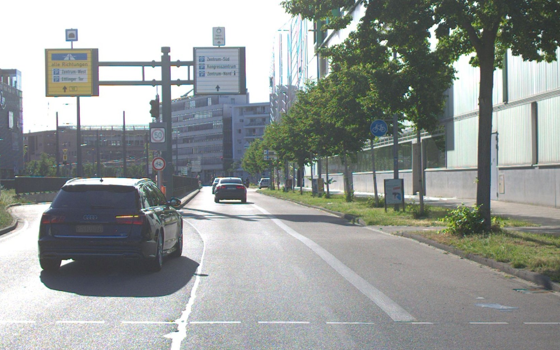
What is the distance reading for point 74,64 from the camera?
184ft

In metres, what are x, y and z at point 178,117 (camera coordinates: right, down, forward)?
(-4.41, -2.47, 50.26)

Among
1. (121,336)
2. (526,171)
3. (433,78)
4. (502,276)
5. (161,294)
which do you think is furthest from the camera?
(526,171)

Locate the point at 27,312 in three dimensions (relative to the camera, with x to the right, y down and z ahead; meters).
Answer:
(-2.85, 1.54, 13.08)

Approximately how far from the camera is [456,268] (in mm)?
19686

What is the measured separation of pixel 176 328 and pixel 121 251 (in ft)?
14.9

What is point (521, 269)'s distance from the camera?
59.7 ft

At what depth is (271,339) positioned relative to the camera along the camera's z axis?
11.1 meters

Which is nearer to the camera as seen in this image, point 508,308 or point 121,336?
point 121,336

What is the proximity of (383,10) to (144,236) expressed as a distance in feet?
35.1

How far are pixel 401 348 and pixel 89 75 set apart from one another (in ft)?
154

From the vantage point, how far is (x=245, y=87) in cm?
5653

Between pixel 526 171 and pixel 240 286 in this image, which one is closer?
pixel 240 286

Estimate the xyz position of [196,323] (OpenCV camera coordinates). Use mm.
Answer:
(-879, 1558, 12270)

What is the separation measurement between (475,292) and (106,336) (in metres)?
6.20

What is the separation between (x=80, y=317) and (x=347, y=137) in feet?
139

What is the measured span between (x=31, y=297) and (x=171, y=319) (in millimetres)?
2810

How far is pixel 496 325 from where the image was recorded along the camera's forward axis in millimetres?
12326

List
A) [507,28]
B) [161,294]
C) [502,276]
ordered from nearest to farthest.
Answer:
[161,294], [502,276], [507,28]

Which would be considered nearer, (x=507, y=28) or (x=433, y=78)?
(x=507, y=28)

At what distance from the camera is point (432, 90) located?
3414 centimetres

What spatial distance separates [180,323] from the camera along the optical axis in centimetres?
1228

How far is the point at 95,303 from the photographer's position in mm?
14034
